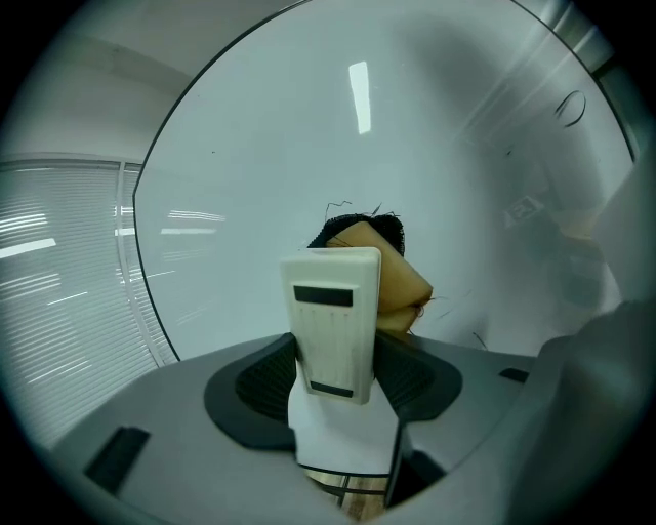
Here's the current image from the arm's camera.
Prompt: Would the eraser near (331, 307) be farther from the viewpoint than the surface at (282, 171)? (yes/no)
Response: no

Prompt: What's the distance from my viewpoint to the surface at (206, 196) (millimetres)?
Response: about 134 millimetres

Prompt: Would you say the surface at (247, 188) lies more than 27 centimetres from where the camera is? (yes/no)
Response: no

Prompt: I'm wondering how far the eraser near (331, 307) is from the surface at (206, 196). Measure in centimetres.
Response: about 17.3 centimetres

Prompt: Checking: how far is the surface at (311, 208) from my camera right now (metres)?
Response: about 0.109 metres

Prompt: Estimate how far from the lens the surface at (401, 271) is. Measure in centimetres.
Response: about 8.7 centimetres

